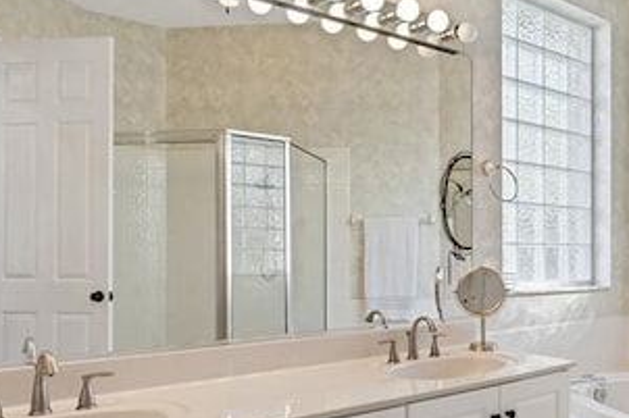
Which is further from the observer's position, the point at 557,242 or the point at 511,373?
the point at 557,242

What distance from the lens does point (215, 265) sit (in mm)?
2028

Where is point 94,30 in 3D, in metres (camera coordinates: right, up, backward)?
(-0.58, 0.49, -1.95)

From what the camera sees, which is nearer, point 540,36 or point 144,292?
point 144,292

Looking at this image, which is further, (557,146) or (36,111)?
(557,146)

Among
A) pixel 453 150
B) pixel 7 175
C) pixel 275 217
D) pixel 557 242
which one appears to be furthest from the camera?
pixel 557 242

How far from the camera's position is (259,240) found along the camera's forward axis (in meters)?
2.12

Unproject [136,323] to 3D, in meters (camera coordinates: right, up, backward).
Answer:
(-0.49, -0.33, -1.90)

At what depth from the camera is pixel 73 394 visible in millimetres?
1778

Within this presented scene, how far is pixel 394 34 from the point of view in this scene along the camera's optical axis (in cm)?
245

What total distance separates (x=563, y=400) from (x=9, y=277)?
171 centimetres

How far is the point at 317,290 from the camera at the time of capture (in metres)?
2.22

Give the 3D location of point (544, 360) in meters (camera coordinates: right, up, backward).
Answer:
(0.82, -0.54, -2.07)

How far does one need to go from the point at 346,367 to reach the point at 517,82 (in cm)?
172

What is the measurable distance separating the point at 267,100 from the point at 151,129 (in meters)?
0.40

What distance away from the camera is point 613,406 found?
8.98ft

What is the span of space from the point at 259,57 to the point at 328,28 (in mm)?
308

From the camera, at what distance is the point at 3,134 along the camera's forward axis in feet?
5.91

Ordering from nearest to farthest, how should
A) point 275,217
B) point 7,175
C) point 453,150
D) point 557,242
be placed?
1. point 7,175
2. point 275,217
3. point 453,150
4. point 557,242

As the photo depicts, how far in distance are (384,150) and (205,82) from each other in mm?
701

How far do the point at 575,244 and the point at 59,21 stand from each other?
2.47 metres

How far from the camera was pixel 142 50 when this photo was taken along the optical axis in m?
2.02

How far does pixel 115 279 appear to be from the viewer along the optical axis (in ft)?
6.22
